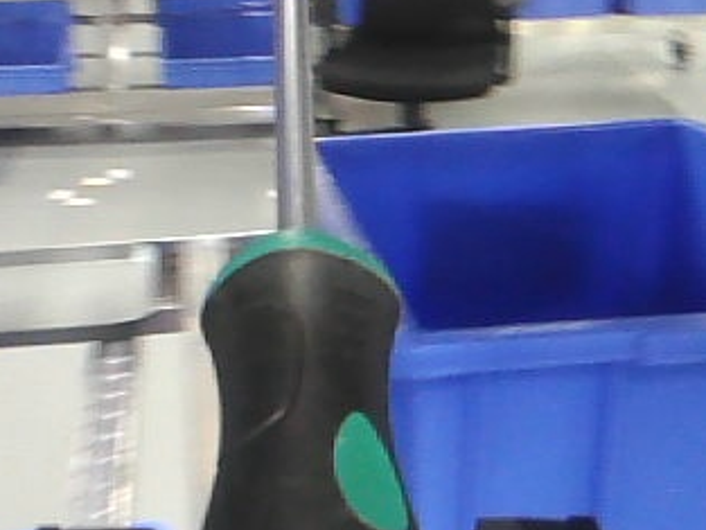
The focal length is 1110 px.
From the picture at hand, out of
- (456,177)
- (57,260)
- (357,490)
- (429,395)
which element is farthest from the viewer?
(57,260)

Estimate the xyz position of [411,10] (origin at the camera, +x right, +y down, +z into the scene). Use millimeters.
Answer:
(160, -699, 3111)

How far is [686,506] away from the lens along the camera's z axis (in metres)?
0.554

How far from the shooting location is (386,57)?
3033 mm

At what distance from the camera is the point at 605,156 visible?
957 millimetres

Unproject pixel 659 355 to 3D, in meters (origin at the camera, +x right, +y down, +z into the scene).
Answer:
(0.138, 0.041, 0.505)

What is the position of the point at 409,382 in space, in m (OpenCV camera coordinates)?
(0.026, 0.054, 0.510)

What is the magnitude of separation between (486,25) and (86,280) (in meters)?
2.215

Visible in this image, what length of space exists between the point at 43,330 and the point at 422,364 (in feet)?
1.771

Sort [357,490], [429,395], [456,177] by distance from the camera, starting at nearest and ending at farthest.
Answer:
1. [357,490]
2. [429,395]
3. [456,177]

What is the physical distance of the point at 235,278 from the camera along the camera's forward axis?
15.0 centimetres

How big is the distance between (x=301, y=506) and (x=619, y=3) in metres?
3.503

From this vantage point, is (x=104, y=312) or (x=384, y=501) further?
(x=104, y=312)

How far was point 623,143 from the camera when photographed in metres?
0.956

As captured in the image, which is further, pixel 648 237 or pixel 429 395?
pixel 648 237

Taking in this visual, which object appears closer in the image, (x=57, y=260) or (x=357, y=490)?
(x=357, y=490)

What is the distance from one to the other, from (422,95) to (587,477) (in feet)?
7.924

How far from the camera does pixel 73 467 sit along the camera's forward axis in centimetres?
72.3

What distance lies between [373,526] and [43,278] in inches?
39.82

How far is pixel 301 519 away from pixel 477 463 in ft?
1.397

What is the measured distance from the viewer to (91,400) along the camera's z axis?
0.834 metres

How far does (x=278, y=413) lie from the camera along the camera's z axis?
12.6 centimetres

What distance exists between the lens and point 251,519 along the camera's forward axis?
11.0cm
